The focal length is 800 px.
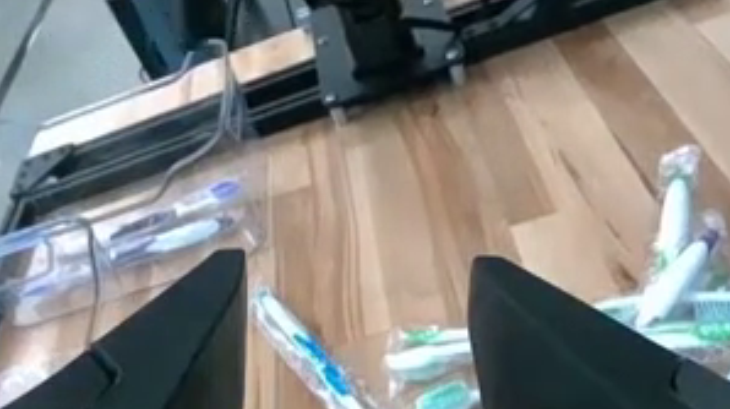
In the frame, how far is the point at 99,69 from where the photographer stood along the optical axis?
10.544ft

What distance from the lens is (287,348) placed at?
0.51m

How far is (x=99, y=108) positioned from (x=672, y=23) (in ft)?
1.92

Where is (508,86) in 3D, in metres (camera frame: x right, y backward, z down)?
(0.115, -0.657, -0.096)

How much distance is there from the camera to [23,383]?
57.5cm

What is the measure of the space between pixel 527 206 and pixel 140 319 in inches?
18.95

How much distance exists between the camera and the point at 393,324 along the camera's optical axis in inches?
19.89

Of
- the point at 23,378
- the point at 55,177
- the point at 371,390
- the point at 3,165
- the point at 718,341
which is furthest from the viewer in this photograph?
the point at 3,165

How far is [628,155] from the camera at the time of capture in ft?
1.81

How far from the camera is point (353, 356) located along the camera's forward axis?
0.50 metres

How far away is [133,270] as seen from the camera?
0.63 metres

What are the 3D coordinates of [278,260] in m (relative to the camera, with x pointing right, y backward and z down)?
(-0.065, -0.585, 0.041)

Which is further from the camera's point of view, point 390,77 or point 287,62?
point 287,62

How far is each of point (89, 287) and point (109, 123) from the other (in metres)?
0.26

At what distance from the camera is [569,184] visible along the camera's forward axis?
0.55 m

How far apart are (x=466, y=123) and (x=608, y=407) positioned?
1.881 feet

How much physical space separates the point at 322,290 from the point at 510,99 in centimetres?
22.5

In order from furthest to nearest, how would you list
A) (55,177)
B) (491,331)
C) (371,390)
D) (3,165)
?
(3,165) > (55,177) > (371,390) > (491,331)

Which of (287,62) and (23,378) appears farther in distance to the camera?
(287,62)

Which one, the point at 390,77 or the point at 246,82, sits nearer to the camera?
the point at 390,77

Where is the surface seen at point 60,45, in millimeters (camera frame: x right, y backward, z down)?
(-1435, -3581, -748)

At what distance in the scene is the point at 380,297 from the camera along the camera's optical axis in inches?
20.66

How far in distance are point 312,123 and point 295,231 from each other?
0.14m
